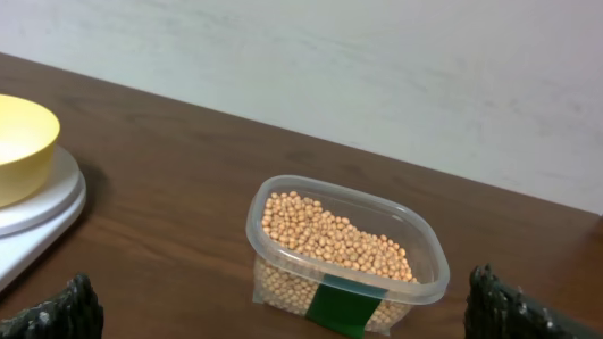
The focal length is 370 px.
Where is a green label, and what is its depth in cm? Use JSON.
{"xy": [342, 308], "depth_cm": 27.8}
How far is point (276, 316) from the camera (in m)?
0.295
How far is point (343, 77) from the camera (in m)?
0.566
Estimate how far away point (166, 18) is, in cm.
55.0
